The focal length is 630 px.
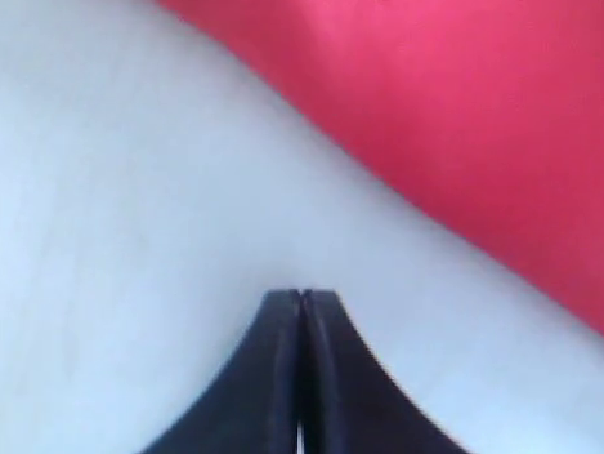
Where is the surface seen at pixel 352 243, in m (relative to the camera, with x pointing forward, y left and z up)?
(0.132, -0.010, -0.003)

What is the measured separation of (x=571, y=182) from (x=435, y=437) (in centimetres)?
9.4

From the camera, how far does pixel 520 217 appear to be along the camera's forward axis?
0.145 metres

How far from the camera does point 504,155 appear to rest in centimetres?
14.1

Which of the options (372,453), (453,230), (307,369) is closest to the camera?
(372,453)

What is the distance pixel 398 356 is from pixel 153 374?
0.052 metres

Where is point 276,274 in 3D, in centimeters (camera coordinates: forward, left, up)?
(12.7, 0.5, -0.9)

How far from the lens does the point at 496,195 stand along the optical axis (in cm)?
14.2

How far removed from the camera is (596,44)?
0.467 ft

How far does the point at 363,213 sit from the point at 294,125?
2.4 centimetres

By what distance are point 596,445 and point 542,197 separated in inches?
2.60

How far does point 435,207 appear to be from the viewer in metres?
0.137

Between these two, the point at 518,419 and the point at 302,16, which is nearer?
the point at 302,16

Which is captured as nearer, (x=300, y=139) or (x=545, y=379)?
(x=300, y=139)

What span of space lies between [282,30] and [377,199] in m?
0.040

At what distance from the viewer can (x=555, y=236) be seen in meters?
0.149

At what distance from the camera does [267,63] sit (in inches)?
4.69

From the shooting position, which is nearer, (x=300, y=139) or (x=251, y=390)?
(x=251, y=390)

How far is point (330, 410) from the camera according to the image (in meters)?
0.079

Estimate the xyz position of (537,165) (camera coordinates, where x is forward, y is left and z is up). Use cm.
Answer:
(14.4, -5.3, 1.4)

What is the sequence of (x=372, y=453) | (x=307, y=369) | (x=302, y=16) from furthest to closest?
(x=302, y=16) → (x=307, y=369) → (x=372, y=453)

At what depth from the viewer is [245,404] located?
3.14 inches
